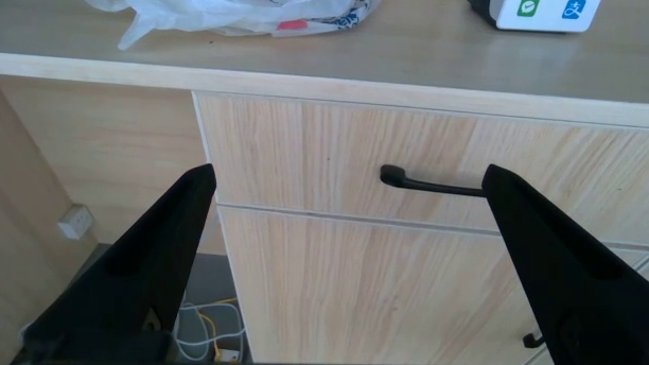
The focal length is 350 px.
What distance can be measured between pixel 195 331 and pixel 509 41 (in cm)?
109.1

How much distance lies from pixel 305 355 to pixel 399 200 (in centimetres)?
40.2

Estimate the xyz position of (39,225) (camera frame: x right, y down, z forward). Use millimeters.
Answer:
(-834, 126, 1035)

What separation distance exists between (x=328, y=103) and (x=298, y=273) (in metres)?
0.241

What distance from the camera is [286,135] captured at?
304mm

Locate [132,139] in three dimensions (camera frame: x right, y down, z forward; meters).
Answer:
(-0.517, -0.115, 0.952)

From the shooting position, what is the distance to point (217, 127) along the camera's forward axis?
306mm

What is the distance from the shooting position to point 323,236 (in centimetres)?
38.8

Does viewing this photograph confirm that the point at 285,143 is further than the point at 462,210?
No

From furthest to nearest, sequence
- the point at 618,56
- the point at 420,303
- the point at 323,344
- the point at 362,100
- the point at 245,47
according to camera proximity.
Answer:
the point at 323,344, the point at 420,303, the point at 618,56, the point at 245,47, the point at 362,100

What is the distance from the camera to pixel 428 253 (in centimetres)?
38.9

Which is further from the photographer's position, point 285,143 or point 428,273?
point 428,273

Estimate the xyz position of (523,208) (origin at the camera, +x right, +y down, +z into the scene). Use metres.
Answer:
(0.059, 0.008, 0.105)

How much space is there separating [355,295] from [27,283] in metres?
1.073

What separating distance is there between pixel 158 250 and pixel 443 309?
452 millimetres

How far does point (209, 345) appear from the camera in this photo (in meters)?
1.036

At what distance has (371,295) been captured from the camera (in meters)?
0.458

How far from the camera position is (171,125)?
0.909m

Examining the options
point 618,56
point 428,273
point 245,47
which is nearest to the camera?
point 245,47

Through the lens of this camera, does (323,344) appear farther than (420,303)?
Yes

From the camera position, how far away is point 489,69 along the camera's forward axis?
0.289 m

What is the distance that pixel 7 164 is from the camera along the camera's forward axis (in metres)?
0.924

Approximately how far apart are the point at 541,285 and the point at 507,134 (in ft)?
0.714
